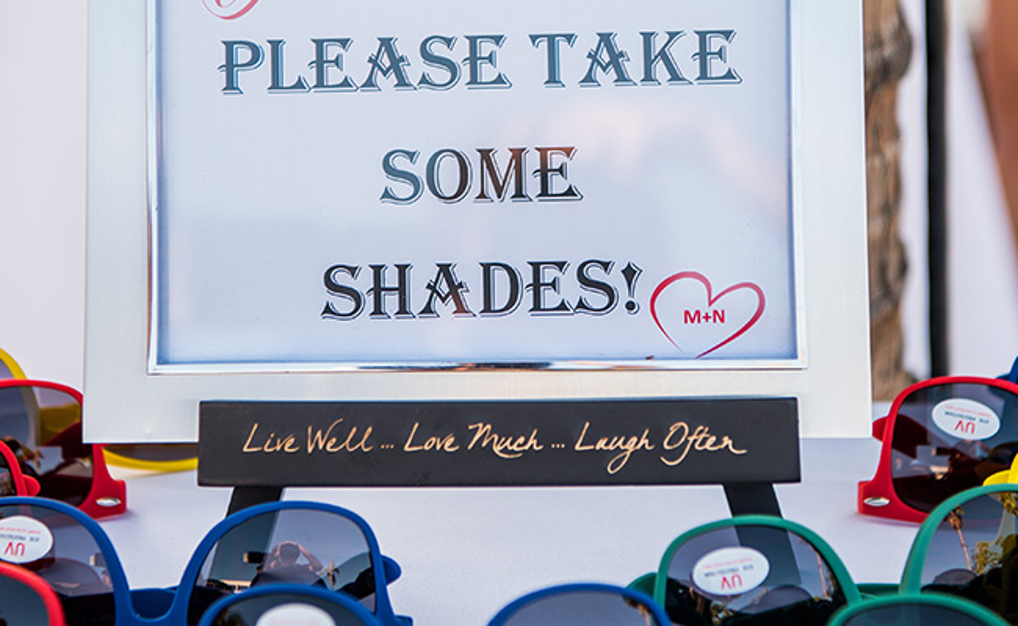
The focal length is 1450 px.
How far from the camera would you say the round label at pixel (x=730, y=572) is?
1: 11.1 centimeters
2: 102.0 centimeters
3: 48.7 centimeters
4: 23.2 centimeters
Answer: 3: 48.7 centimeters
How far does the camera sit from the black wooden plaque?
1: 99.7 centimeters
2: 53.2 centimeters
Answer: 2: 53.2 centimeters
What's the camera depth reading for the sunglasses frame at pixel (x=760, y=523)?
1: 226.3 centimeters
2: 48.8 centimeters
3: 105.0 centimeters
Answer: 2: 48.8 centimeters
Would you say the surface at (x=193, y=25) sits under 35 centimeters away from the camera?
1: Yes
2: No
Answer: 2: No
If I drew a straight line from the black wooden plaque at pixel (x=498, y=440) to the sunglasses frame at pixel (x=760, y=523), how long would it be?
1: 46.4 centimeters
2: 10.2 centimeters
3: 4.8 centimeters
4: 21.7 centimeters
Answer: 2: 10.2 centimeters
How far is the surface at (x=797, y=257) from where the picture was taken?
1: 53.6 centimeters
2: 100.0 centimeters
Answer: 1: 53.6 centimeters
